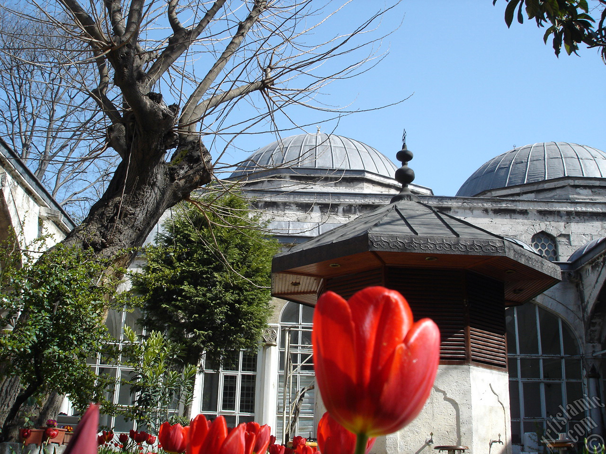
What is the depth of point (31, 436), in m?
4.188
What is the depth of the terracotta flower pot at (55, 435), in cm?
585.2
